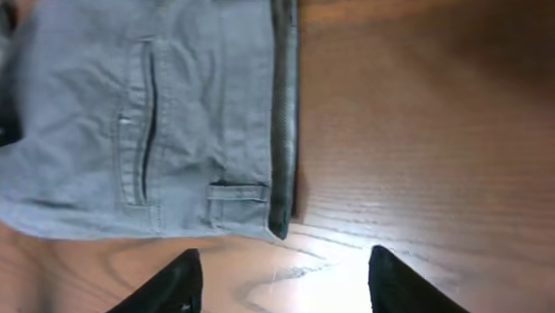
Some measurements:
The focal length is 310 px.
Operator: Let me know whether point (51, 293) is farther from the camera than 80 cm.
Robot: Nope
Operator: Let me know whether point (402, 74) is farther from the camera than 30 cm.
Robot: Nope
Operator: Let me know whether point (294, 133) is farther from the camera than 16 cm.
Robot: Yep
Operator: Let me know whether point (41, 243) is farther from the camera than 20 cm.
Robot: Yep
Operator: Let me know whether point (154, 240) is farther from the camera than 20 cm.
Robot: Yep
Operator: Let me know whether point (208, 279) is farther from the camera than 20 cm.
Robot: Yep
